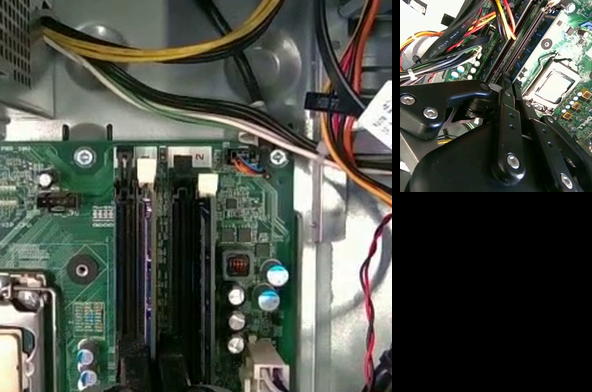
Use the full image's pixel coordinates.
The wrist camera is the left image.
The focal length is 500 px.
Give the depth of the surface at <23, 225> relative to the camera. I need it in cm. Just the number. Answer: 18
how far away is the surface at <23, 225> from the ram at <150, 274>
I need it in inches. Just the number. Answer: 2
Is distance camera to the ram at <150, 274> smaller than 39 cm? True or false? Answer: True
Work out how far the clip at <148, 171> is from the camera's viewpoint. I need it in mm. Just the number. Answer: 171
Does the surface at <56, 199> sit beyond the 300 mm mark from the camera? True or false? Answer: False
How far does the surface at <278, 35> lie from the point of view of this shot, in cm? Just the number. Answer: 20
